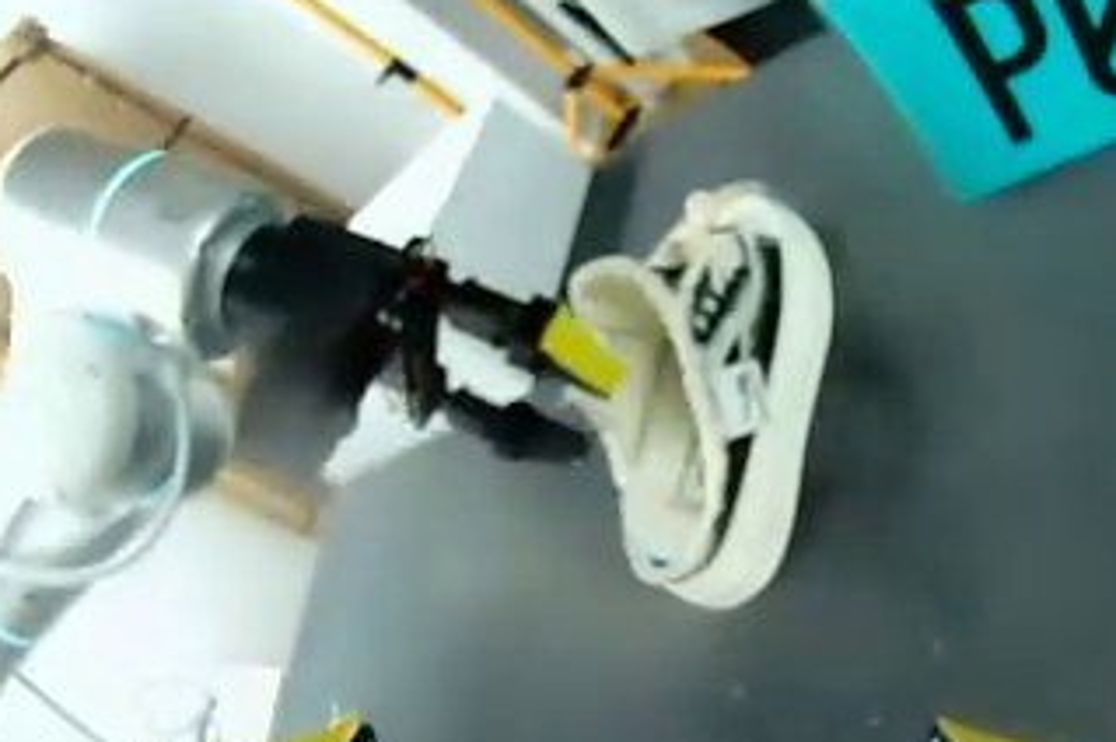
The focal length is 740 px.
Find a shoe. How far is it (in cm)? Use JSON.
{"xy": [718, 327], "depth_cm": 36.9}
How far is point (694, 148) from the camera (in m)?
0.621
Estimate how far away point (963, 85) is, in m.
0.311
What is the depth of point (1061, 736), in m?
0.236
